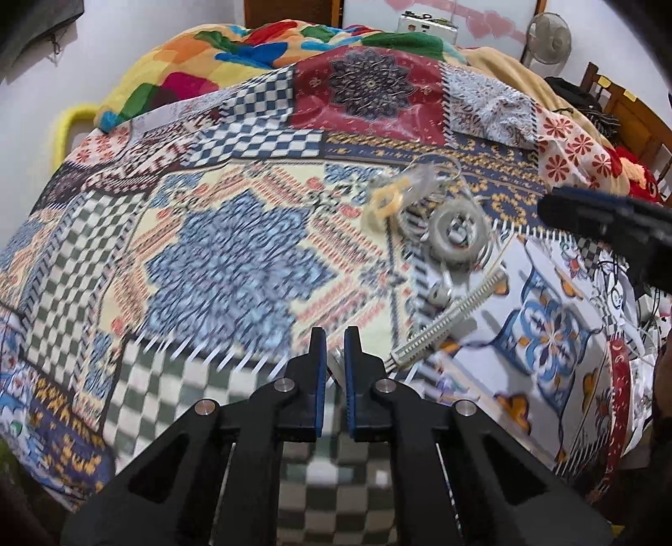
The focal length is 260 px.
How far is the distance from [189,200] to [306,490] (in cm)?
22.8

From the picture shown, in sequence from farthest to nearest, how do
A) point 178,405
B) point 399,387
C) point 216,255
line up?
point 216,255, point 178,405, point 399,387

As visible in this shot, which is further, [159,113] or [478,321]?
[159,113]

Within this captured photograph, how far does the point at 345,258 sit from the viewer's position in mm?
165

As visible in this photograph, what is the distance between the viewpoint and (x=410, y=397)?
0.072m

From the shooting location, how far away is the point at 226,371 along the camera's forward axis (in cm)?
12.4

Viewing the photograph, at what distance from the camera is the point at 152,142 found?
1.039ft

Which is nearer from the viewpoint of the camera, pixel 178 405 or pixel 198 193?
pixel 178 405

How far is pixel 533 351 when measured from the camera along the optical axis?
0.132 m

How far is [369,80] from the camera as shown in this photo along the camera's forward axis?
27.7 cm

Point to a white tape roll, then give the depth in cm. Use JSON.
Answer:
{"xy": [457, 231], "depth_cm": 18.2}

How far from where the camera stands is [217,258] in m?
0.162

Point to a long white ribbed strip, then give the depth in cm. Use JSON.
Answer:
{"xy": [449, 321], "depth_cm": 13.2}

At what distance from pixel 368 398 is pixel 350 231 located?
0.401ft

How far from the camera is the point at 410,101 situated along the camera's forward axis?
0.285 m

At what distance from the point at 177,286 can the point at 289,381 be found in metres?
0.119

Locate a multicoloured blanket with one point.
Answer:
[251, 45]

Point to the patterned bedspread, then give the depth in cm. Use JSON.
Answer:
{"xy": [219, 269], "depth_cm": 15.8}

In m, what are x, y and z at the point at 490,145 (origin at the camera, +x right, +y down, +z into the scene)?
(0.221, -0.182, 0.291)

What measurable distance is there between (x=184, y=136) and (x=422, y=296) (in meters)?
0.313

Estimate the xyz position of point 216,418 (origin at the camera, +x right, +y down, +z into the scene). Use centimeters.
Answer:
(-3.5, 4.3, 6.0)

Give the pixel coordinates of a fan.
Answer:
(546, 33)
